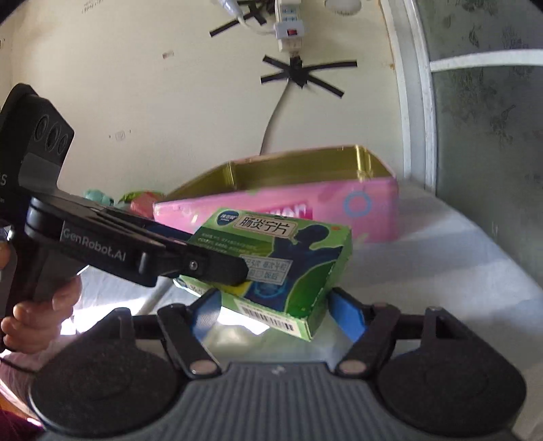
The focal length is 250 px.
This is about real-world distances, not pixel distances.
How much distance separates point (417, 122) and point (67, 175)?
1.044 metres

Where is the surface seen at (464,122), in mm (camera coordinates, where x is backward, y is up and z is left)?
(-356, 216, -359)

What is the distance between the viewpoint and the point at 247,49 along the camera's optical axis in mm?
473

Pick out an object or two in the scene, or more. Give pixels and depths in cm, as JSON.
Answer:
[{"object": "box", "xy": [298, 268], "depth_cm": 12.8}, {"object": "white cloth", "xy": [440, 271], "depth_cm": 20.1}, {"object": "power strip", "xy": [288, 27], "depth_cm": 39.6}, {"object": "tin", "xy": [305, 200], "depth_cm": 25.2}]

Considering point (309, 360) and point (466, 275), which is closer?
point (309, 360)

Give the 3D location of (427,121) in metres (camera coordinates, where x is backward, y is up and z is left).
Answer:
(-0.476, 0.266, -0.350)

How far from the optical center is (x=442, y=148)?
0.468 metres

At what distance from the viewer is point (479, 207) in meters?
0.373

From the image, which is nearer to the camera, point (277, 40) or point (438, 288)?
point (438, 288)

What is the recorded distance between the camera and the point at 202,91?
52.1cm

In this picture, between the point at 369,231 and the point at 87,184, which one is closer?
the point at 369,231

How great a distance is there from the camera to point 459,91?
1.098 ft

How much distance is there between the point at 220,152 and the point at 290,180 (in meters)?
0.195

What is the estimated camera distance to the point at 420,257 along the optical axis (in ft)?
0.742

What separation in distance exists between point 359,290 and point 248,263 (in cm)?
11.7

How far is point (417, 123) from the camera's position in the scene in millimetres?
499

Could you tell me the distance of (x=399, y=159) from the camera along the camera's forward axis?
58.4 cm

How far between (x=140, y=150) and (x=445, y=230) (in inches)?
27.40
